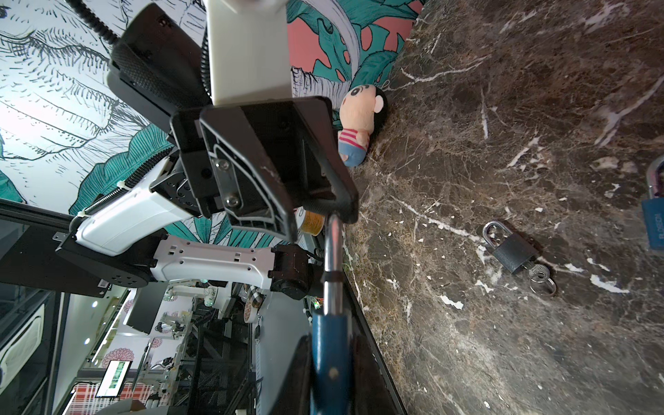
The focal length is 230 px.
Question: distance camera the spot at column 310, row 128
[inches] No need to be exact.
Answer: 5 inches

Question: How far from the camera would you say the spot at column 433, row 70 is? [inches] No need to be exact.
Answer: 18 inches

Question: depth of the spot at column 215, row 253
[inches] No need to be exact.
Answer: 16 inches

